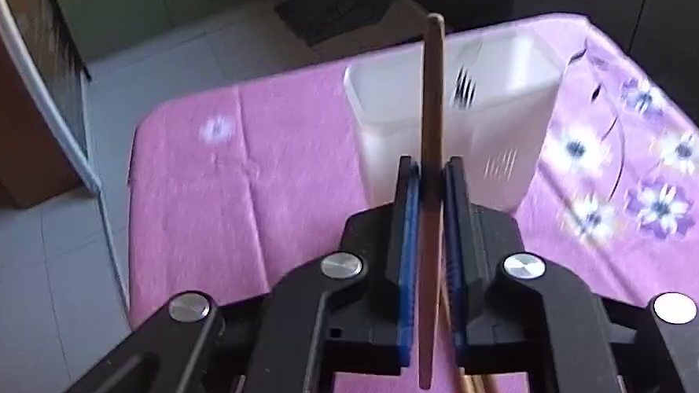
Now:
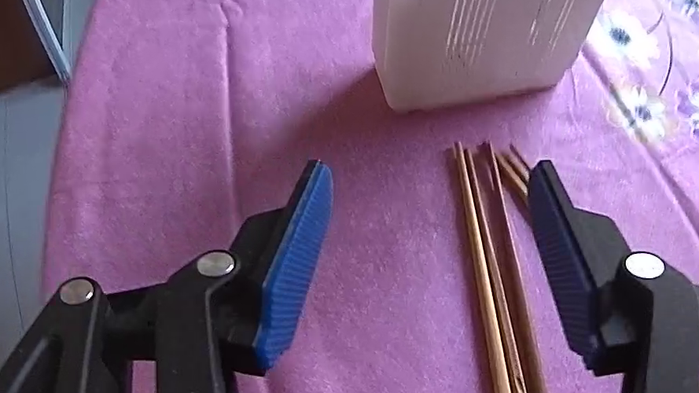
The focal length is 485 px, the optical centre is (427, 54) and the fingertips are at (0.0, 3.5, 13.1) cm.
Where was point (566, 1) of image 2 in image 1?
[508, 159]
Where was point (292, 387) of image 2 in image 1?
out of view
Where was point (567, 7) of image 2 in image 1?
[510, 162]
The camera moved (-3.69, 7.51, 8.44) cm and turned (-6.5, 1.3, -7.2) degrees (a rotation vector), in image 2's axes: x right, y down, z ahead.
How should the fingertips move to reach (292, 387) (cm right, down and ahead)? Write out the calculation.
Match in image 1: out of view, so can't triangulate
Depth by eye ≈ 18.2 cm
Right of the camera ≈ -6.4 cm
Down from the camera ≈ 15.7 cm
From the fingertips = (right, down, depth) − fingertips = (-6.4, 15.7, 18.2) − (0.0, 3.5, 13.1) = (-6.4, 12.2, 5.1) cm
Would closing now pinch that exact spot? no
